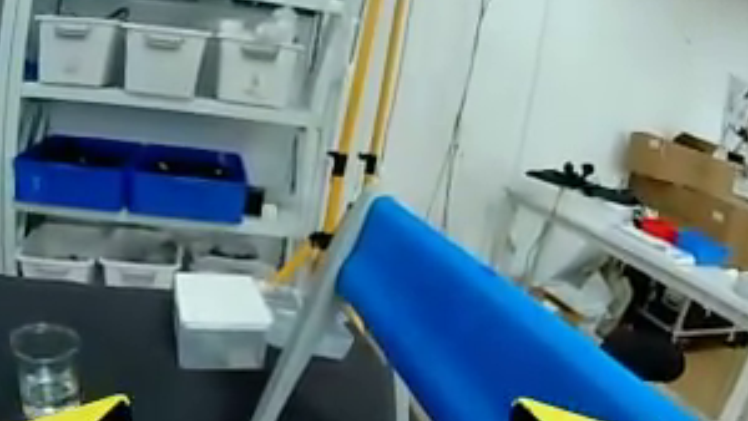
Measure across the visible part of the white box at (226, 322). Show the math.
Physical size ≈ 10.6 cm
Edges: (175, 322), (270, 322)
Size in the image = 270 - 175 = 95 px
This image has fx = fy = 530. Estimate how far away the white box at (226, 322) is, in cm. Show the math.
Distance = focal length · physical size / size in the image = 530 · 10.6 / 95 = 59.1 cm
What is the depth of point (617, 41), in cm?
272.7
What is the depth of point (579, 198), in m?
2.060
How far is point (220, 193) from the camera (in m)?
1.777
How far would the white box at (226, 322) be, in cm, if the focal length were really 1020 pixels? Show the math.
Distance = focal length · physical size / size in the image = 1020 · 10.6 / 95 = 113.8 cm
